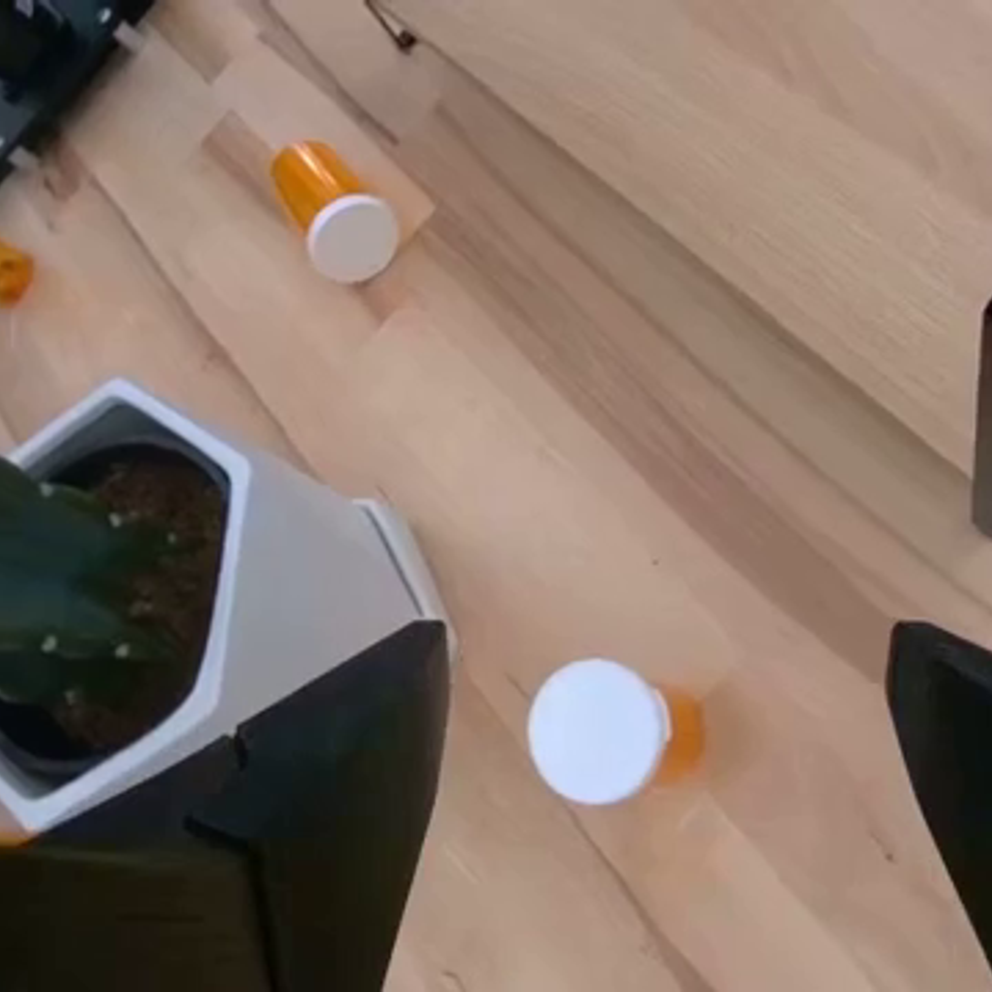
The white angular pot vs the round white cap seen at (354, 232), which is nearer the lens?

white angular pot

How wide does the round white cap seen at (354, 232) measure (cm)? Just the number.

4.6

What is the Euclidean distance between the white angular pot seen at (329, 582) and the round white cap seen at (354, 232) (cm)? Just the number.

20.3

